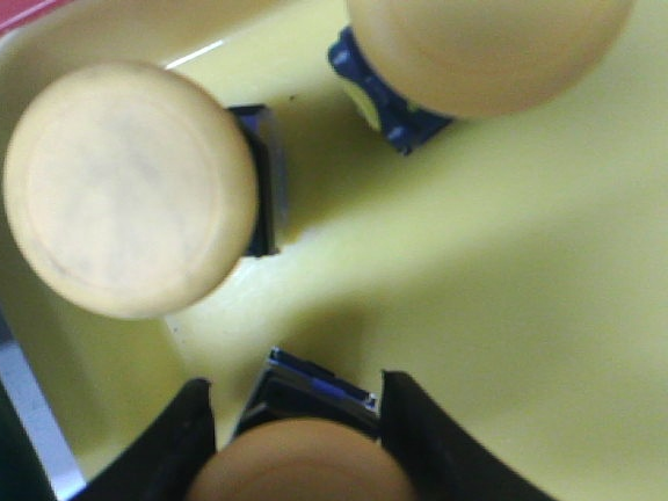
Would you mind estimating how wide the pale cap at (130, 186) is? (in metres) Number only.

0.039

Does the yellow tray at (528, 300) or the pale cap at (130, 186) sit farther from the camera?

yellow tray

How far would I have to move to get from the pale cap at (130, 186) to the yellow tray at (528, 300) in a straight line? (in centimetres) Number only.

11.7

